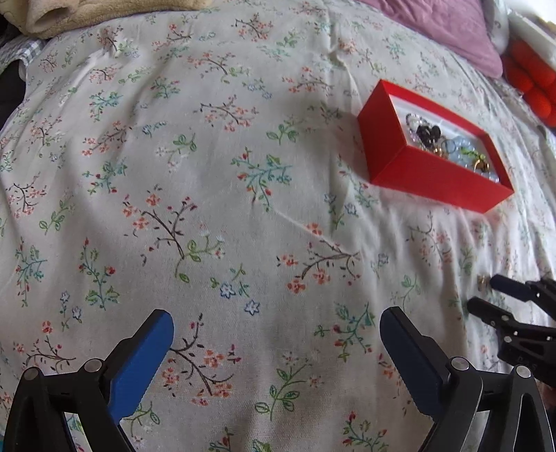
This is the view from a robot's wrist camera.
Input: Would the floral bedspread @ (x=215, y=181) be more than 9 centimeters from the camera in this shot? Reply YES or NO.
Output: YES
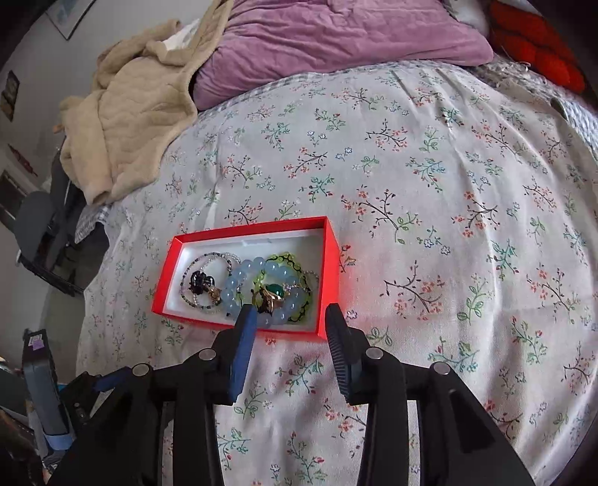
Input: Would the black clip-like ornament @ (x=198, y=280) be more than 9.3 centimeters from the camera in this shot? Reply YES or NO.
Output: YES
